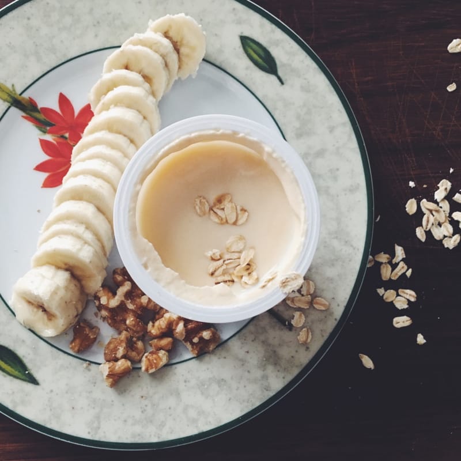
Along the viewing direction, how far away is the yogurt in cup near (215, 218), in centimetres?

34.3 cm

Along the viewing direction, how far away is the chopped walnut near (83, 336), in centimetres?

35.8 cm

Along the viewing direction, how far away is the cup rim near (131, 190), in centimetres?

32.9 cm

